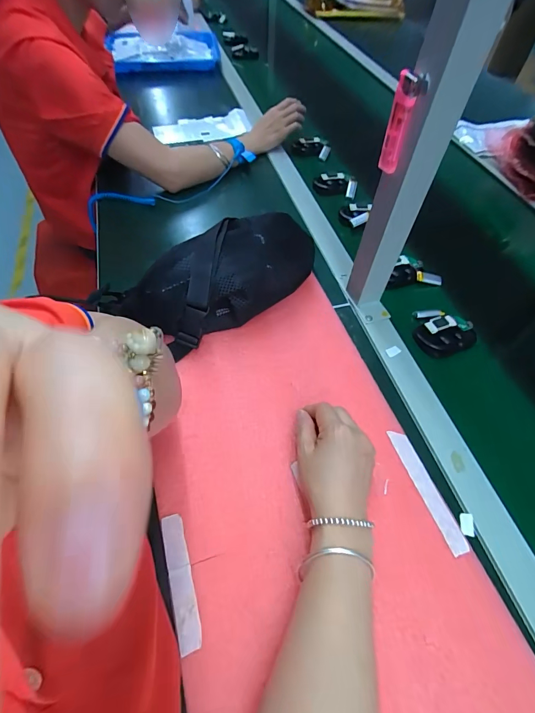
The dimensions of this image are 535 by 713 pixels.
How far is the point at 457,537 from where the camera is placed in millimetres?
328

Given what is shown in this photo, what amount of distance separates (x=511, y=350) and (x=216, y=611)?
2.436 feet

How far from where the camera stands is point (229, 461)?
1.207 ft

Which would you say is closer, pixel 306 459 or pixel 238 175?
pixel 306 459

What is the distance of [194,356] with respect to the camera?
1.428 feet

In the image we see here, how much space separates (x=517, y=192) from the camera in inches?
27.23

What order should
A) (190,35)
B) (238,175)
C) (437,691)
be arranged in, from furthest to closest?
1. (190,35)
2. (238,175)
3. (437,691)

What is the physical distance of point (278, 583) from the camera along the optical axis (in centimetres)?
30.7

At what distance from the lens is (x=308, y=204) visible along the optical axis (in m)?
0.638

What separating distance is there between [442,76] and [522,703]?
19.54 inches

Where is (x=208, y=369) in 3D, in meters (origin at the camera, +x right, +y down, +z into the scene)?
(-0.071, 0.016, 0.428)

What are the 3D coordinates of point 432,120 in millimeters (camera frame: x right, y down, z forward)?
(154, -219, 327)

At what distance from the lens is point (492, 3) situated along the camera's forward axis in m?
0.261

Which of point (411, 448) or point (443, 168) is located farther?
point (443, 168)

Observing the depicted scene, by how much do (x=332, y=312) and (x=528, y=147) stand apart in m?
0.568

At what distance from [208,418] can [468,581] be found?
0.939 feet

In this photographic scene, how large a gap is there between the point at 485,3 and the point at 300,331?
1.099 ft

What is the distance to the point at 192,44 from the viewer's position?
96.4 cm

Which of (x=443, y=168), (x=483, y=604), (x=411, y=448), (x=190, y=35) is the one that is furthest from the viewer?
(x=190, y=35)

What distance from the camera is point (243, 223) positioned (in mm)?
469

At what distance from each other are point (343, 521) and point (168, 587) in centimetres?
16.1

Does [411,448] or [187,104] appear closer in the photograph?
[411,448]

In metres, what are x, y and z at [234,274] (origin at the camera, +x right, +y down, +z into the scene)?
(-0.040, -0.098, 0.422)
